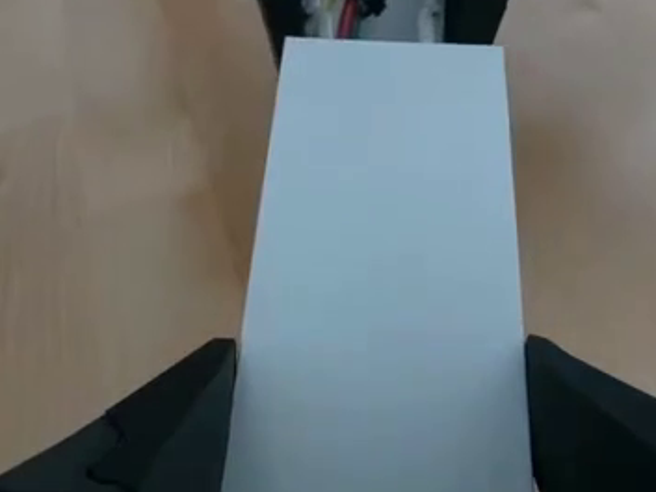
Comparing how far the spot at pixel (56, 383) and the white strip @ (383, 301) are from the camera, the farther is the spot at pixel (56, 383).
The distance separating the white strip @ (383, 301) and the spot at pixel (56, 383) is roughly 11.0 cm.
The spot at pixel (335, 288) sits 10.5 cm from the camera.
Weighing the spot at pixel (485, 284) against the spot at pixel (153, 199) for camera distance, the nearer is the spot at pixel (485, 284).
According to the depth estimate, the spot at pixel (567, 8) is 26.5 cm from the camera.
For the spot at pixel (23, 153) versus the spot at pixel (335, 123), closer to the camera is the spot at pixel (335, 123).
